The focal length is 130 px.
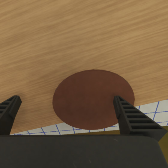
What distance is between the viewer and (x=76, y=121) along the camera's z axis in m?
0.168

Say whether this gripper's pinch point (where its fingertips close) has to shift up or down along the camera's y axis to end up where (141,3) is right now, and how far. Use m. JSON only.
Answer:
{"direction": "up", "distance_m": 0.074}

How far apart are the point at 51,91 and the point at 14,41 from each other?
60 millimetres

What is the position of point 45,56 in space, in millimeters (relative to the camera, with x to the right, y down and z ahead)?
(-35, -25, 117)

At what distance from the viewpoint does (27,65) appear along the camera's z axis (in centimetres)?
12.2

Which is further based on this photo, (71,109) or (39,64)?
(71,109)

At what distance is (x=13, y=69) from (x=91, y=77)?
76 mm

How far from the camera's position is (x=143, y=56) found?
11.9 centimetres

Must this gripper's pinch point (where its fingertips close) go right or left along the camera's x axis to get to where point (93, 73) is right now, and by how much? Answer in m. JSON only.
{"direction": "right", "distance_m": 0.026}

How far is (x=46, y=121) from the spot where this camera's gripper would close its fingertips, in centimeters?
6.6

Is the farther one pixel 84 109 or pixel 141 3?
pixel 84 109

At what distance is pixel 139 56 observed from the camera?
118 mm

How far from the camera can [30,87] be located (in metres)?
0.139

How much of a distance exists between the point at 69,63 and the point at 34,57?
3.2 cm

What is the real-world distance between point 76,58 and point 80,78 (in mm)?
20

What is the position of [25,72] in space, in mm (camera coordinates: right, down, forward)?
(-58, -11, 127)

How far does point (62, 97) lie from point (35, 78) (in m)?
0.034

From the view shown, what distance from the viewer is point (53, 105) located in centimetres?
14.9

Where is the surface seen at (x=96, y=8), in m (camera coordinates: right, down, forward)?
(0.009, -0.056, 0.095)

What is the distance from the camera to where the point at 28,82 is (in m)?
0.134

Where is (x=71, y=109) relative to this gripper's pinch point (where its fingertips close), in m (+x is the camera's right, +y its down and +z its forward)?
(0.001, 0.016, 0.023)

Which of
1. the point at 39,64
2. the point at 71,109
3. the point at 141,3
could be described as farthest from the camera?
the point at 71,109

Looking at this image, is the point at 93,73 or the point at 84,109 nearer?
the point at 93,73

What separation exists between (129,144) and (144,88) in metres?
0.080

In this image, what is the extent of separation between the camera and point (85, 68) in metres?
0.125

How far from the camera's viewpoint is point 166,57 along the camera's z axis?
0.119 m

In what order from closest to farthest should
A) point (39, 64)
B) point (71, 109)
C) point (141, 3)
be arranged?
point (141, 3), point (39, 64), point (71, 109)
